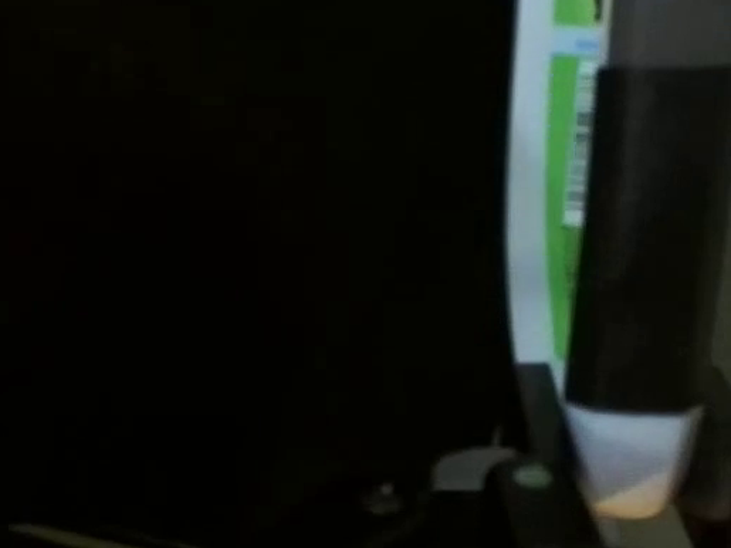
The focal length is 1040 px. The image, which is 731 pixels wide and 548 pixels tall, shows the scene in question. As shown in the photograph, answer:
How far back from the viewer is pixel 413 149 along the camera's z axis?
269mm

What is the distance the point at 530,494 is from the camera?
0.401 ft

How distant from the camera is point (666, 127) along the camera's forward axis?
5.15 inches

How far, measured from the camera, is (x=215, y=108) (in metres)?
0.24

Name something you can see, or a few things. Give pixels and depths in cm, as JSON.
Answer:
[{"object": "white brush", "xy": [534, 165], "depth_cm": 15.7}]

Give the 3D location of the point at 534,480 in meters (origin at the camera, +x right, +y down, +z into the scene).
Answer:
(0.021, 0.026, 0.127)

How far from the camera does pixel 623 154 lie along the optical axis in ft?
0.44

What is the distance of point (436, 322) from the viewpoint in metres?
0.30

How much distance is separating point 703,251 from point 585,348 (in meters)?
0.02

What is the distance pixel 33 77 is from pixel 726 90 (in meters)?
0.15

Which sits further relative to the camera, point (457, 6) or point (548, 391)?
point (457, 6)

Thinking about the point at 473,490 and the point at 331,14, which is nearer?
the point at 473,490

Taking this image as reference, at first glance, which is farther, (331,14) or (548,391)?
(331,14)

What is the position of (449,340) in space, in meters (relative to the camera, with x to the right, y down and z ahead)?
(0.025, 0.020, 0.309)

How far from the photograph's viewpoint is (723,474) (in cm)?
14.2

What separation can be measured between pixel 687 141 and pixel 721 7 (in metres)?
0.02

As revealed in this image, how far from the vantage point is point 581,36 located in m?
0.15
